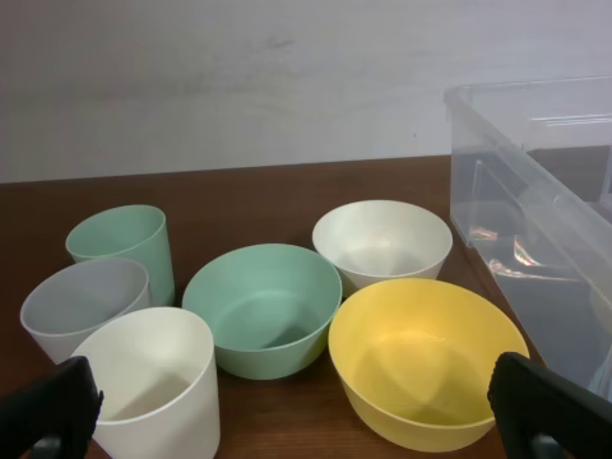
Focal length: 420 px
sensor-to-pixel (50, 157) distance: 0.623 m
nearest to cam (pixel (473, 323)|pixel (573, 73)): pixel (473, 323)
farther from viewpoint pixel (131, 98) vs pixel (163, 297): pixel (131, 98)
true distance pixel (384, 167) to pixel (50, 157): 0.504 m
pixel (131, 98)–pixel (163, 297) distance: 0.364 m
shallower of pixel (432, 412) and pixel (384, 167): pixel (432, 412)
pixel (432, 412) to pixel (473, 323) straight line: 0.068 m
